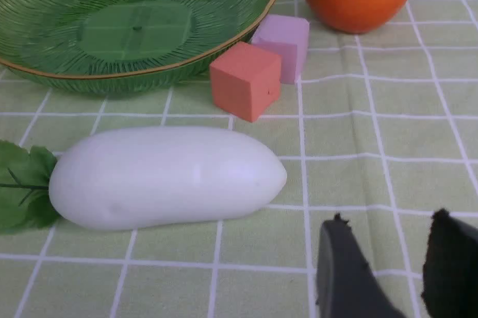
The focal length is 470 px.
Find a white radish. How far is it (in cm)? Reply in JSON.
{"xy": [152, 175], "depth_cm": 23.4}
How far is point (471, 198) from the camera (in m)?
0.259
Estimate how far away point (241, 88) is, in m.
0.306
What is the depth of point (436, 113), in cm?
31.0
